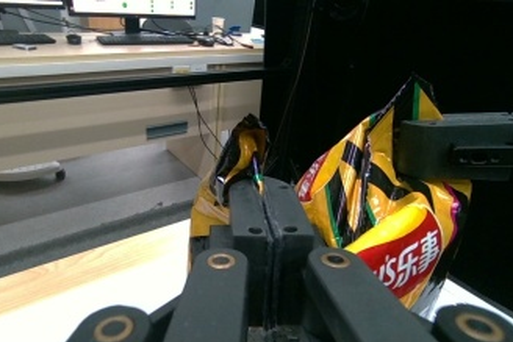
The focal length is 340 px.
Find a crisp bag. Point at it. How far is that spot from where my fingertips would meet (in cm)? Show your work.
Where the fingertips would meet: pixel (253, 210), depth ≈ 11.4 cm
Crisp bag: pixel (415, 222), depth ≈ 9.7 cm
Forward = object depth - fingertip depth = 9.7 - 11.4 = -1.7 cm
Right of the fingertips ≈ 4.5 cm
Down from the fingertips ≈ 0.3 cm
Distance = sqrt(forward^2 + right^2 + down^2) = sqrt((-1.7)^2 + 4.5^2 + 0.3^2) = 4.8 cm
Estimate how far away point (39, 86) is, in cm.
97.2
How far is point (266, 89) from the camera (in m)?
1.472
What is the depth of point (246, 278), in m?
0.065
